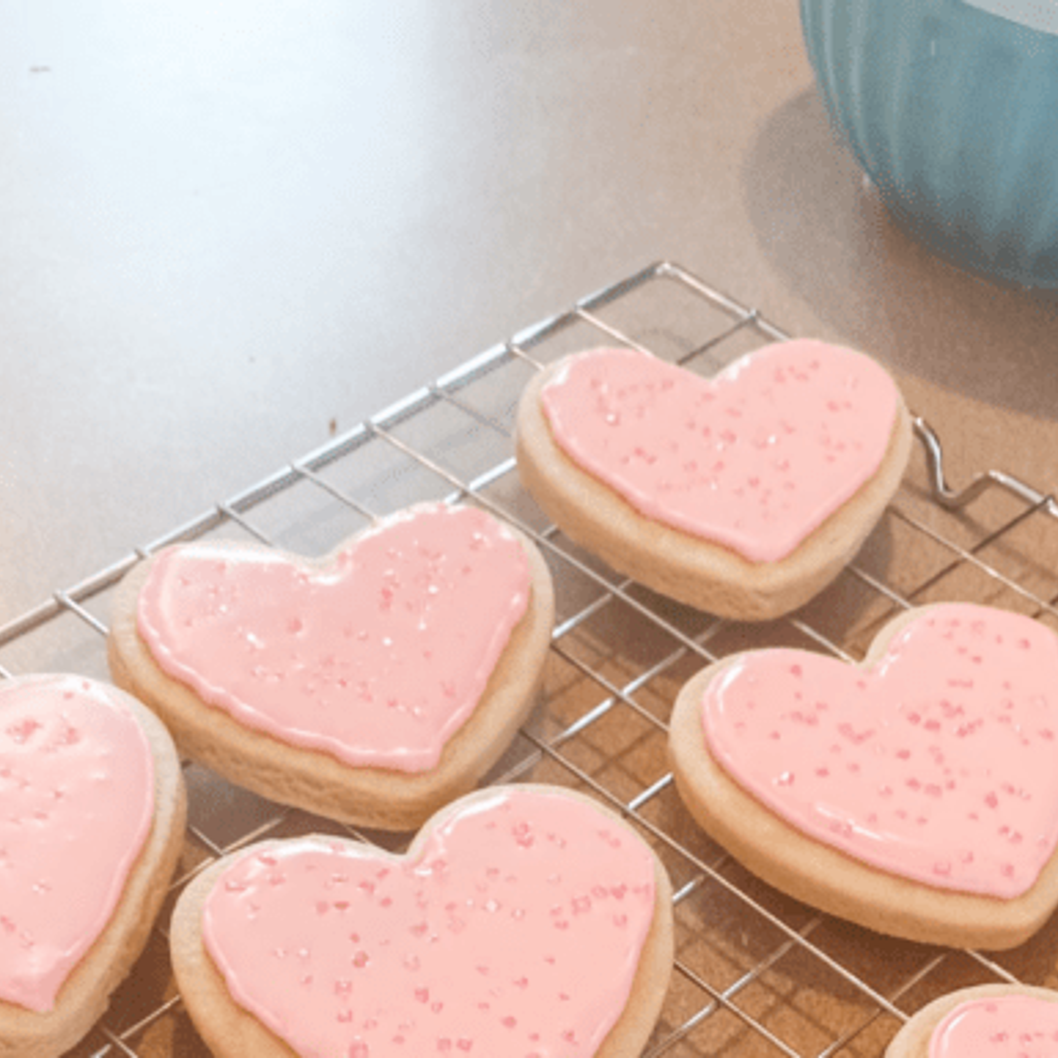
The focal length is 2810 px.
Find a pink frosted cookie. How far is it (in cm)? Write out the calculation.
Pixel: (342, 663)
Edge pixels: (111, 669), (545, 652)
Span in the image = √((545 - 111)² + (669 - 652)²) = 434 px
Actual span ≈ 7.0 cm
Distance = focal length · actual span / span in the image = 2810 · 7.0 / 434 = 45.3 cm
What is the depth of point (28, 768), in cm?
43.3
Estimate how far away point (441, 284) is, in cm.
57.2
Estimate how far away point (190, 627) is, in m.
0.45
